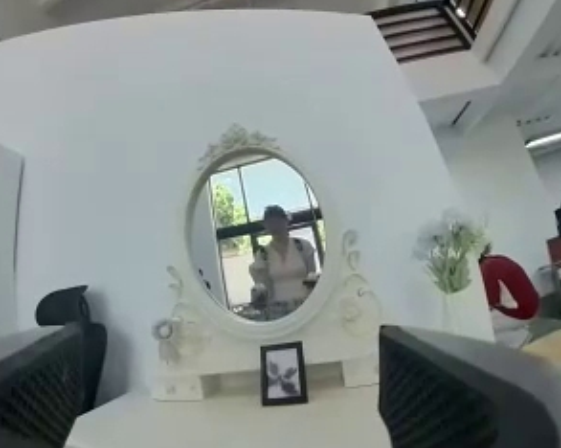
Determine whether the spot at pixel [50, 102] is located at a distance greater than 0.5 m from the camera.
yes
